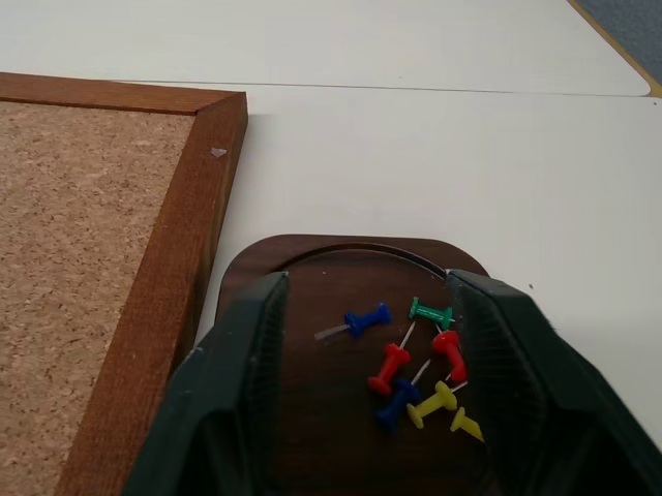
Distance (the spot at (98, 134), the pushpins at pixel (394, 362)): 15 cm
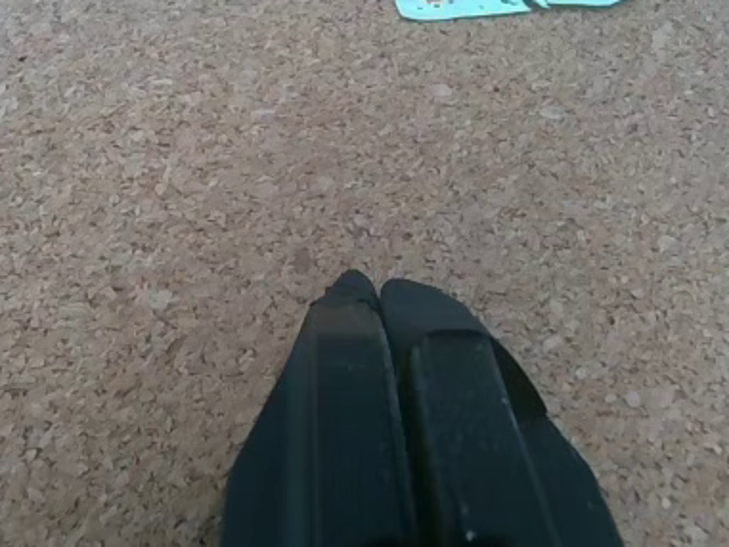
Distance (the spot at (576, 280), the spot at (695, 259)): 2 cm
